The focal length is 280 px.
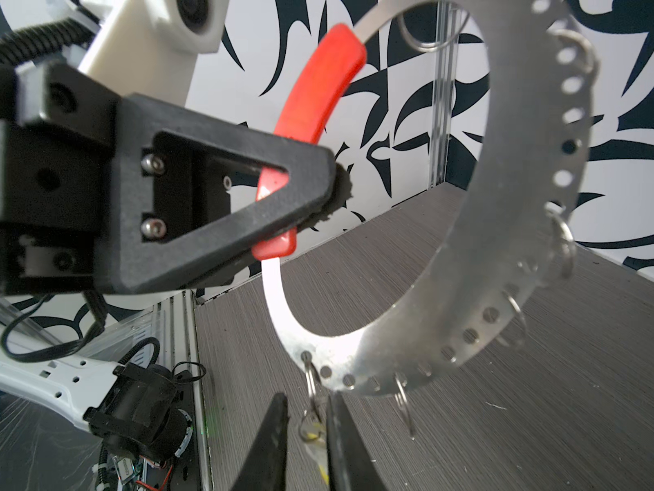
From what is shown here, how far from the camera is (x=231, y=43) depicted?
461mm

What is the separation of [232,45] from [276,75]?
0.086 meters

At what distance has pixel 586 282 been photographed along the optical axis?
1.584 feet

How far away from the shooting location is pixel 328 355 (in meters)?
0.094

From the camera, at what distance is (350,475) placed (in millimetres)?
60

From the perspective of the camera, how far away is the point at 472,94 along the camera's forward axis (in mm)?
646

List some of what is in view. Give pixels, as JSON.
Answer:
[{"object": "keyring", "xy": [519, 203]}, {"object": "yellow key", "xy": [312, 429]}]

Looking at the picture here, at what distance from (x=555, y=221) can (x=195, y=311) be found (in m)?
0.636

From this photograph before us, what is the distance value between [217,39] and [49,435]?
25.36 inches

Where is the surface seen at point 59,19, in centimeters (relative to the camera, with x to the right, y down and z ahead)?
(-12.5, -9.9, 12.0)

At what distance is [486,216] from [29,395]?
0.465 m

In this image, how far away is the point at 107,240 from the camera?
9.3 centimetres

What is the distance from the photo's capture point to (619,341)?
40.8 centimetres

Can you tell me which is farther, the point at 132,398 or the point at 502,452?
the point at 502,452

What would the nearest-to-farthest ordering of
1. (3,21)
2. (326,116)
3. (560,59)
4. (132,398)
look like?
(560,59)
(326,116)
(132,398)
(3,21)

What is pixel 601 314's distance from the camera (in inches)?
17.29

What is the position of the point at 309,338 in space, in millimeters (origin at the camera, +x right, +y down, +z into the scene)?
(-7, 31, 96)

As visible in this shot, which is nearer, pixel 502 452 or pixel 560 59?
pixel 560 59
